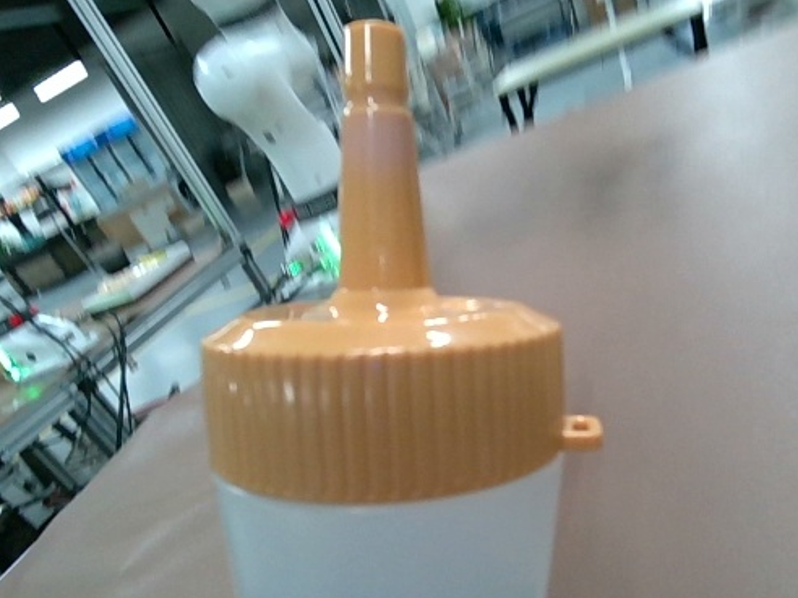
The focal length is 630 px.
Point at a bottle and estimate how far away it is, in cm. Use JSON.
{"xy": [390, 430], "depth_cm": 7.7}
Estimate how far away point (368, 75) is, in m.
0.096
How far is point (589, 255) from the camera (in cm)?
77.4
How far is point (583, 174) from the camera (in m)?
1.072
